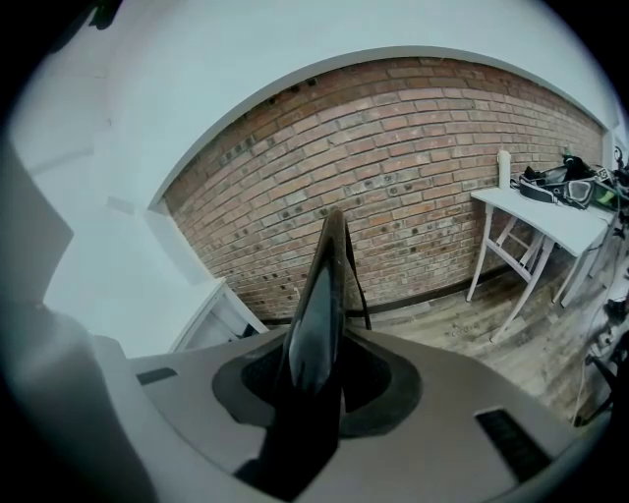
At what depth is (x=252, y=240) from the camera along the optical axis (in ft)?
2.751

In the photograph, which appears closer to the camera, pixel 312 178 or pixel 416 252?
pixel 312 178

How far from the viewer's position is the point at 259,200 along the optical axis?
2.319 feet

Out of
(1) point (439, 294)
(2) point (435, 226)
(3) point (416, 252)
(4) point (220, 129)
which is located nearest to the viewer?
(4) point (220, 129)

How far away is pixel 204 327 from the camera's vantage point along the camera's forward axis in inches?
38.87

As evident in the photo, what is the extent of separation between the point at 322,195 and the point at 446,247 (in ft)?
2.469

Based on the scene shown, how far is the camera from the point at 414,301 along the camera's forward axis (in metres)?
0.913

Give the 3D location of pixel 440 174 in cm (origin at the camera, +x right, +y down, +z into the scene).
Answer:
(56.5, -36.4, 51.5)

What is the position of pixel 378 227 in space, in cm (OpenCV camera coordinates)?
(30.5, -13.0, 70.0)

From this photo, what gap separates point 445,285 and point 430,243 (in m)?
0.413

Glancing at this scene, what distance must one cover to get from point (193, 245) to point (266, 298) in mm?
710

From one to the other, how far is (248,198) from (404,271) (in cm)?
97.4

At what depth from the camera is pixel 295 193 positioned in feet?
2.189

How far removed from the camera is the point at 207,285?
2.493ft

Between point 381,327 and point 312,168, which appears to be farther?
point 381,327

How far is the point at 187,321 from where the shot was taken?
19.96 inches

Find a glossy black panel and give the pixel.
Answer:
(319, 296)

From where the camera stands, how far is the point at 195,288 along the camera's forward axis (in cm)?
79.8
